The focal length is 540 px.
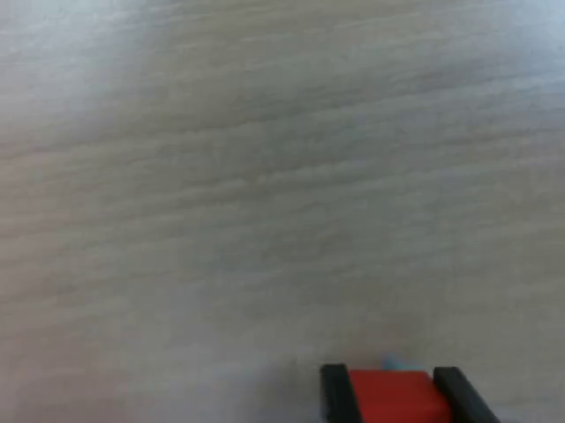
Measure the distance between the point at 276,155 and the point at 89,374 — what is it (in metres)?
0.093

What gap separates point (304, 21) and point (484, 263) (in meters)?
0.095

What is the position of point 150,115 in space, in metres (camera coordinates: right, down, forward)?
(-0.040, -0.030, 0.164)

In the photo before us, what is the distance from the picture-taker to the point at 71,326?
0.173 metres

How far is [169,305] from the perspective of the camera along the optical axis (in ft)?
0.567

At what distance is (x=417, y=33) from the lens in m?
0.163

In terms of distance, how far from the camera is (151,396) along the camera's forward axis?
0.178 meters

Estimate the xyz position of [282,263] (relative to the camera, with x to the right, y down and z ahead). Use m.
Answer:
(0.000, 0.016, 0.172)

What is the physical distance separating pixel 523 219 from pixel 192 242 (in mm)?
105

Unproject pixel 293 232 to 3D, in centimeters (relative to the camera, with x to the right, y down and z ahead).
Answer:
(0.4, 0.6, 17.1)

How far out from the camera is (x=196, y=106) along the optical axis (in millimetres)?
164

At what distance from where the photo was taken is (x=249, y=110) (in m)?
0.164

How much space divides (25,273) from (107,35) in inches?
3.04

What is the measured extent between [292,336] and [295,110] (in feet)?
0.238

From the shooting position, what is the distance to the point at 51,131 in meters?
0.163

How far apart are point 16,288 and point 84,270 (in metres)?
0.022

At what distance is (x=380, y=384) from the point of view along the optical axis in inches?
6.02

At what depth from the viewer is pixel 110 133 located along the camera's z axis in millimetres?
164
